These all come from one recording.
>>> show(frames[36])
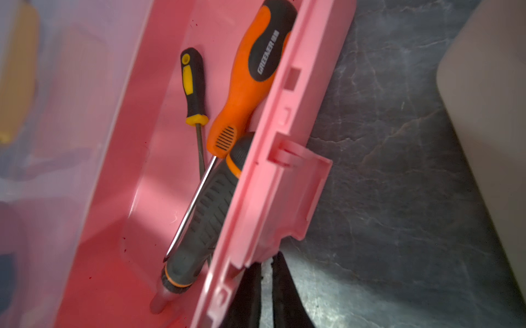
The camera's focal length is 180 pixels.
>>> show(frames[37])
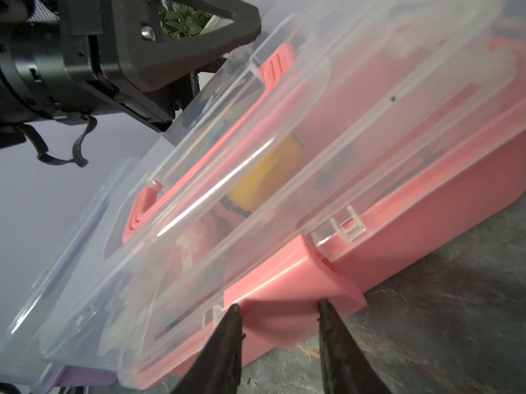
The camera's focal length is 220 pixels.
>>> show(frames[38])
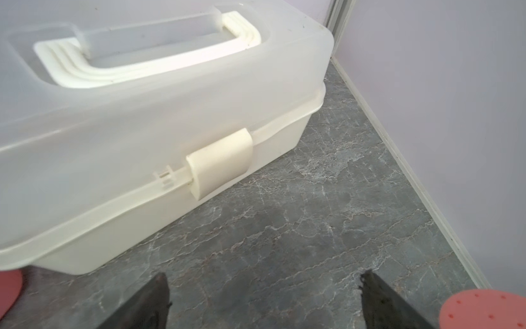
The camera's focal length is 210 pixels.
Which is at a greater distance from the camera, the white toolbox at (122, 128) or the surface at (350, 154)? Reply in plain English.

Between the white toolbox at (122, 128) and the surface at (350, 154), the greater distance from the camera belongs to the surface at (350, 154).

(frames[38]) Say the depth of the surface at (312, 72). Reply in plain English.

Relative to the camera, the surface at (312, 72) sits at a depth of 17.8 cm.

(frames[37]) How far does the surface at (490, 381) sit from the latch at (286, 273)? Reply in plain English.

In the real scene, the latch at (286, 273) and the surface at (490, 381) are separated by 9.9 cm, point to point.

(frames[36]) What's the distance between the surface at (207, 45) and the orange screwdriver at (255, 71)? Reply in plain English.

The orange screwdriver at (255, 71) lies at a distance from the surface at (207, 45) of about 6.6 cm.

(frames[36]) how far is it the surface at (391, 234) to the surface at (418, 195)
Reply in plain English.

The estimated distance from the surface at (418, 195) to the surface at (391, 234) is 2.4 cm.

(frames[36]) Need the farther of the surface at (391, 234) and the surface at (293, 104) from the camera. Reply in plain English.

Between the surface at (293, 104) and the surface at (391, 234), the one that lies farther from the camera is the surface at (391, 234).

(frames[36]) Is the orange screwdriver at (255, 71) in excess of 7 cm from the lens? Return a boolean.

True

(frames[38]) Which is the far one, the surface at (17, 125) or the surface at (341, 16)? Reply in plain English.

Of the pair the surface at (17, 125) and the surface at (341, 16), the one farther out is the surface at (341, 16).

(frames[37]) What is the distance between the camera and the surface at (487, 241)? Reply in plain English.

From the look of it, the surface at (487, 241) is 10.9 cm from the camera.

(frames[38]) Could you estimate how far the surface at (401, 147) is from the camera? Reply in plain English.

The distance between the lens and the surface at (401, 147) is 33.6 cm.

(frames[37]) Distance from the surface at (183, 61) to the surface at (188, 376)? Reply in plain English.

A straight line from the surface at (188, 376) to the surface at (183, 61) would be 12.9 cm long.

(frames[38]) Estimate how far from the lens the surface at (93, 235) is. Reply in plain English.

The camera depth at the surface at (93, 235) is 13.6 cm.

